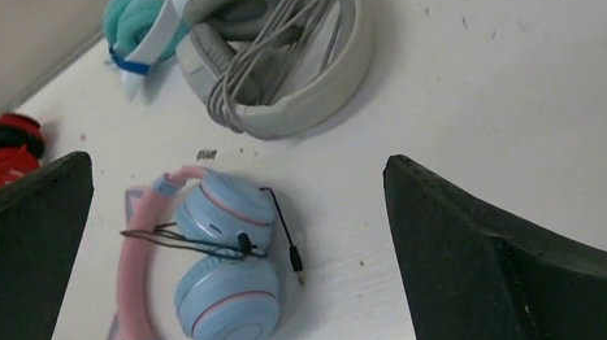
[request] Is the plug at pixel 294,267 at a distance of less than 0.16 m from the tips of the gripper fingers?
[reply] no
[request] Sideways move to line up with the headphones at pixel 219,287, please. Reply in plain English.
[reply] The lateral offset of the headphones at pixel 219,287 from the gripper fingertips is 0.021 m left.
[request] How far ahead, along the approach direction, is the headphones at pixel 219,287 from the gripper fingers? Reply in plain English.
[reply] Looking down the gripper's axis, the fingertips are behind the headphones at pixel 219,287 by 0.052 m.
